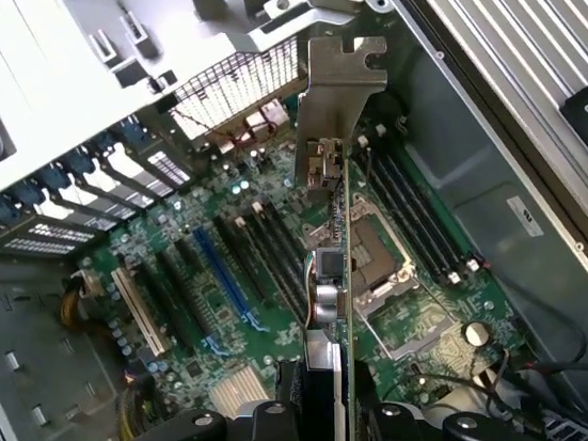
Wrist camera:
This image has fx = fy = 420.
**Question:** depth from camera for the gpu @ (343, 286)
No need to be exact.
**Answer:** 129 millimeters

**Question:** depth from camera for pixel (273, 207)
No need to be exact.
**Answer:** 388 millimeters

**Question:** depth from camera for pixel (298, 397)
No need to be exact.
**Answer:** 112 millimeters

